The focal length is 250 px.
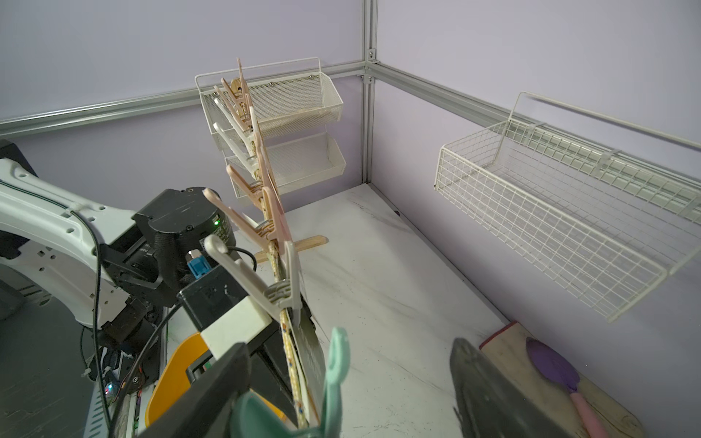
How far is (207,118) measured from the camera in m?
0.55

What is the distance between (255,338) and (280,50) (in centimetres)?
70.4

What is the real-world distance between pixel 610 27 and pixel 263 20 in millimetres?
646

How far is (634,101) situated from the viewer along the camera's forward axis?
0.30 metres

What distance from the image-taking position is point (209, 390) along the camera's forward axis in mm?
71

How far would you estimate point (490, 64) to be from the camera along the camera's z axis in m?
0.45

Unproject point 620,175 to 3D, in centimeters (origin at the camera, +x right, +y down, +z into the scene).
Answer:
(36.1, -4.7, 32.2)

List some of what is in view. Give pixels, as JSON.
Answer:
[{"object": "strings", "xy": [291, 364]}]

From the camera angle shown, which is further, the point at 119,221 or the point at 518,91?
the point at 518,91

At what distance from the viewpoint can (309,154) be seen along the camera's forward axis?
2.559 ft

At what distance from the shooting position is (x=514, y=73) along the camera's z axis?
41.6cm

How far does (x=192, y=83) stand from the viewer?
60.1 centimetres

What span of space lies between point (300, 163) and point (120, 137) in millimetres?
439

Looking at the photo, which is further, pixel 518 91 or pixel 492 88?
pixel 492 88

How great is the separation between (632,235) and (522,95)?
0.25 metres

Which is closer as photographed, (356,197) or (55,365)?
(55,365)

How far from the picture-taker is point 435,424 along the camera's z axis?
445 mm

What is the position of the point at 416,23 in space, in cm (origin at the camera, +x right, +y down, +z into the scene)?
(16.5, -41.4, 57.1)
